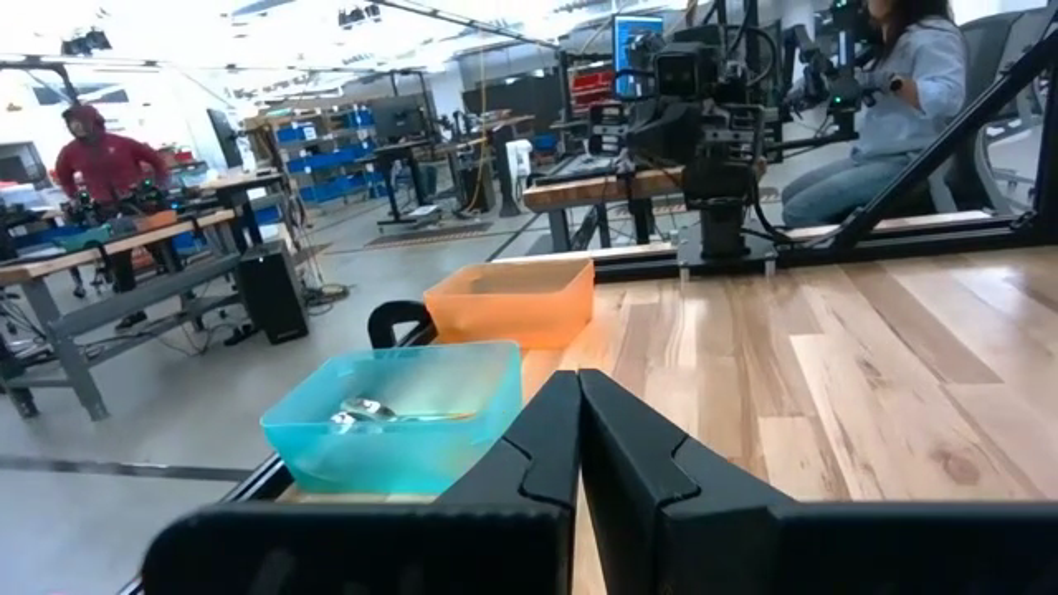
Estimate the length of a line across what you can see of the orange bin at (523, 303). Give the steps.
Real size ≈ 19.1 cm
Edges: (427, 304), (592, 304)
Size in the image = 592 − 427 = 165 px
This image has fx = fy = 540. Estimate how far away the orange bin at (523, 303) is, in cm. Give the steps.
Distance = focal length × real size / size in the image = 540 × 19.1 / 165 = 62.5 cm
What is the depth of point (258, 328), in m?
3.574
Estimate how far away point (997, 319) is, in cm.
47.5
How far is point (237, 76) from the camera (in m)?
4.939
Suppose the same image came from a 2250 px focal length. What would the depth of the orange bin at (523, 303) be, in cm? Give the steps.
Distance = focal length × real size / size in the image = 2250 × 19.1 / 165 = 260.5 cm
